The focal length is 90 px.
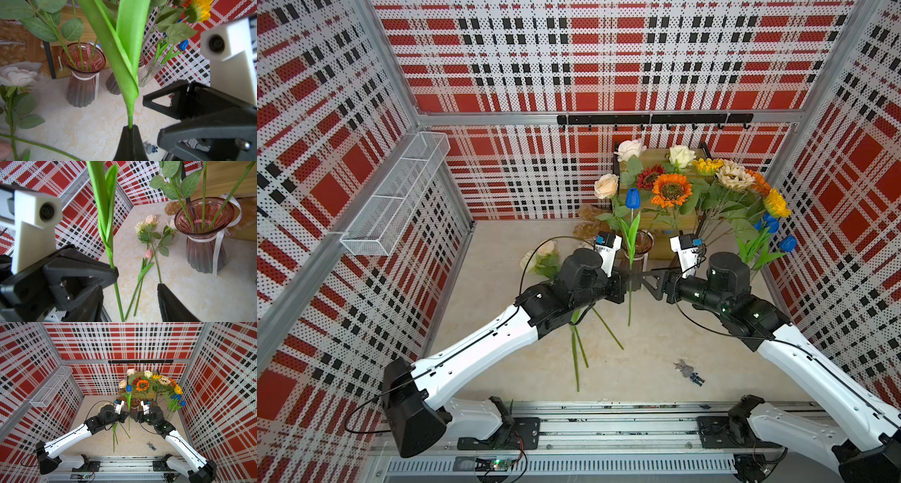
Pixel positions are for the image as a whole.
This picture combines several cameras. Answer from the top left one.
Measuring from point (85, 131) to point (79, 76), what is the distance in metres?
0.203

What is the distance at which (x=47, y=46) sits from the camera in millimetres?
247

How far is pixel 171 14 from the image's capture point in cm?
28.5

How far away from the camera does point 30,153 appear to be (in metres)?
0.246

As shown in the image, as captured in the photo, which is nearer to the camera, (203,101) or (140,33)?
(140,33)

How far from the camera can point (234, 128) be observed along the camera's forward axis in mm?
70

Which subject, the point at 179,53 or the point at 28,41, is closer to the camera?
the point at 28,41

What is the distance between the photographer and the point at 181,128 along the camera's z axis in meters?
0.079

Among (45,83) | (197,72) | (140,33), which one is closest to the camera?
(140,33)

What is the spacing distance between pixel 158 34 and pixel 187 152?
2.217ft

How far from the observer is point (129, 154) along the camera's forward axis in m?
0.061

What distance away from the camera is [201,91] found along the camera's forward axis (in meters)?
0.131

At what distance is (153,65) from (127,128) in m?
0.385

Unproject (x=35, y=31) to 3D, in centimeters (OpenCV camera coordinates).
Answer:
(-16.5, -8.0, 15.8)

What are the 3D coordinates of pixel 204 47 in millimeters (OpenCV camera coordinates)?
(95, -38, 114)

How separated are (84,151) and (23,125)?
189mm

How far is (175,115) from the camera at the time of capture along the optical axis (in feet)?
0.508
